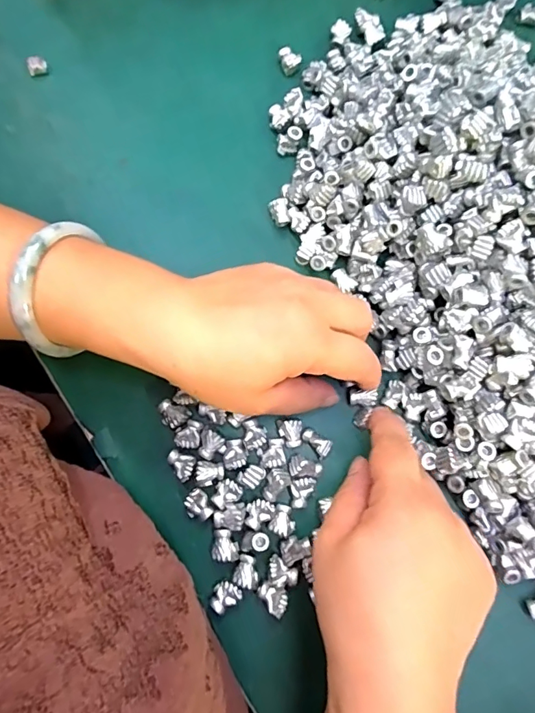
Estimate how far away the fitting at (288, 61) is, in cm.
32.6
